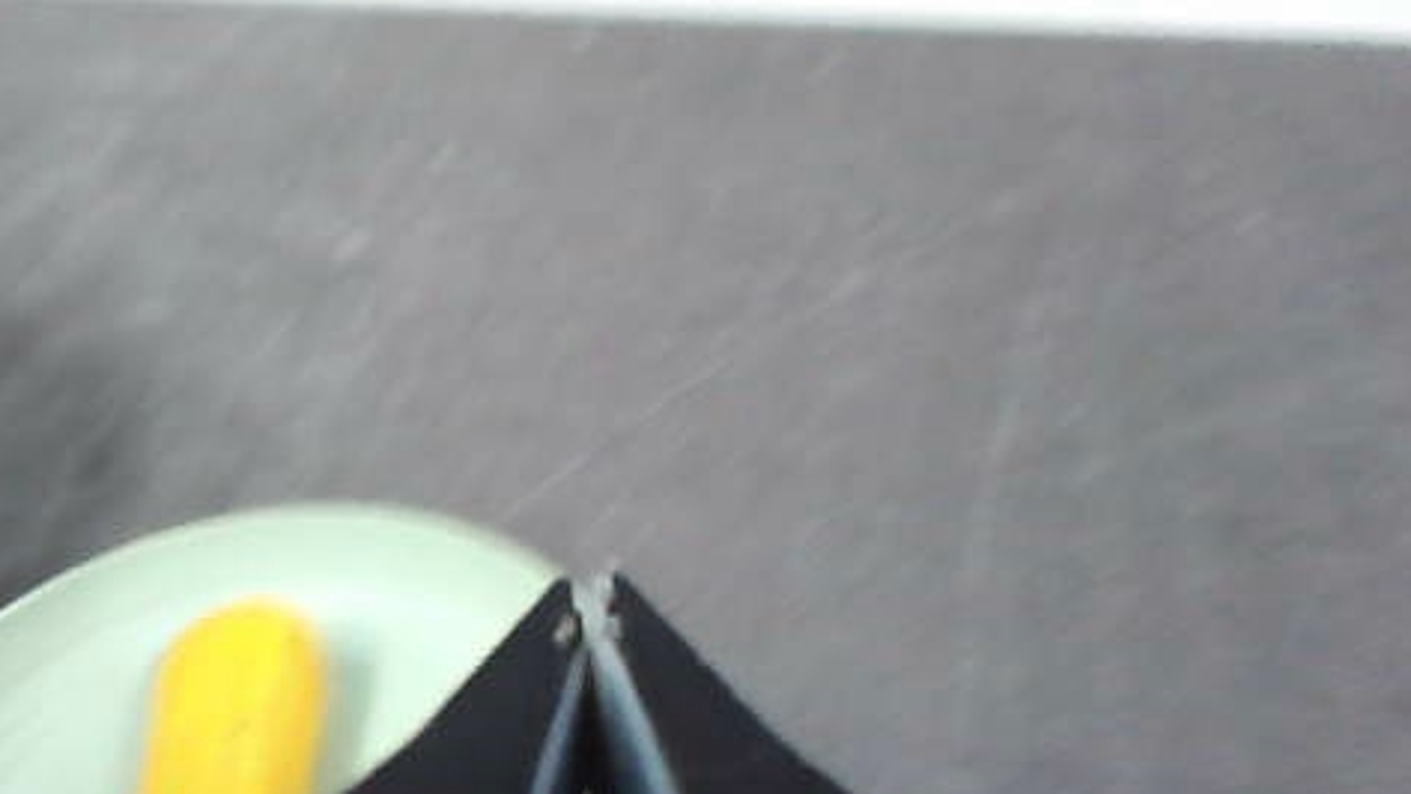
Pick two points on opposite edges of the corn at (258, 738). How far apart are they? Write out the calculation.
Actual span ≈ 4.0 cm
Edge pixels: (148, 724), (319, 746)
Apparent span = √((319 - 148)² + (746 - 724)²) = 172 px
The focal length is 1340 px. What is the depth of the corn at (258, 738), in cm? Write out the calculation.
Depth = focal length × actual span / apparent span = 1340 × 4.0 / 172 = 31.2 cm
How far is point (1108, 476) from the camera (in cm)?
44.0
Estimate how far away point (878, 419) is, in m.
0.468
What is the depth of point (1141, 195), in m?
0.593
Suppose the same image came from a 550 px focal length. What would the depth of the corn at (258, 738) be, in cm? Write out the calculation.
Depth = focal length × actual span / apparent span = 550 × 4.0 / 172 = 12.8 cm
